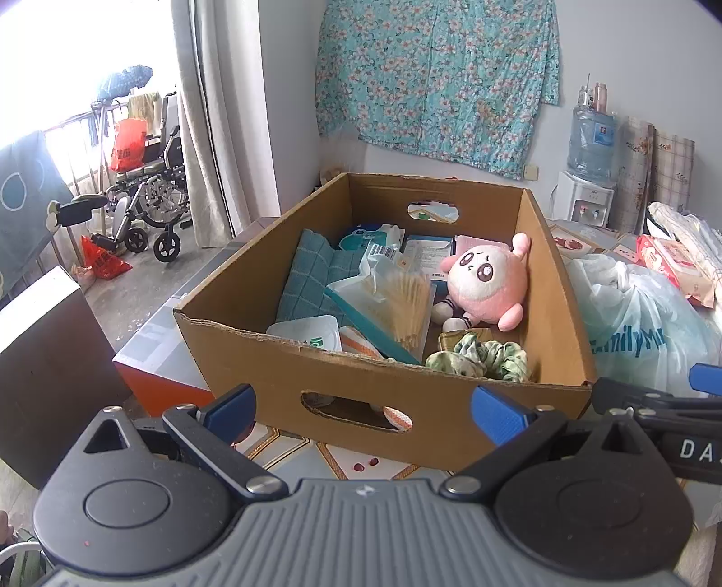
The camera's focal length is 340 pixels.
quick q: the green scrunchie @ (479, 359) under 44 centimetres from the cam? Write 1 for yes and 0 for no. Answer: 1
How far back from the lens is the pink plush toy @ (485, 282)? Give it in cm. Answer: 34.2 centimetres
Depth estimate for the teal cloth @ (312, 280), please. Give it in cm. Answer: 36.8 centimetres
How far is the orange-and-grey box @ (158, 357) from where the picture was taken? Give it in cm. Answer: 42.9 centimetres
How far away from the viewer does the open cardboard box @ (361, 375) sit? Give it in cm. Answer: 19.1 centimetres
